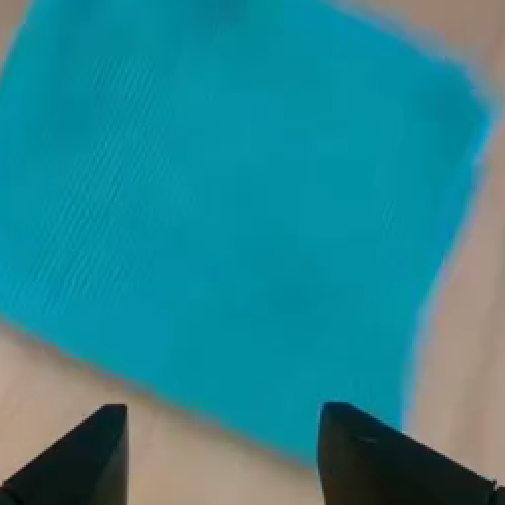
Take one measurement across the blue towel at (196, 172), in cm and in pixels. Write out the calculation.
Physical size ≈ 15.2 cm
Edge pixels: (1, 80), (430, 283)
Size in the image = √((430 - 1)² + (283 - 80)²) = 475 px
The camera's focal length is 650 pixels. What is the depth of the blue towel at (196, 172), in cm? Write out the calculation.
Distance = focal length × physical size / size in the image = 650 × 15.2 / 475 = 20.8 cm
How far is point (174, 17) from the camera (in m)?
0.213
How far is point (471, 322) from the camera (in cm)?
22.6
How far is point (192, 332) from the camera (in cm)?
19.7
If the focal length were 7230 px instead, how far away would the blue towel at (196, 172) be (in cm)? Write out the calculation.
Distance = focal length × physical size / size in the image = 7230 × 15.2 / 475 = 231.4 cm
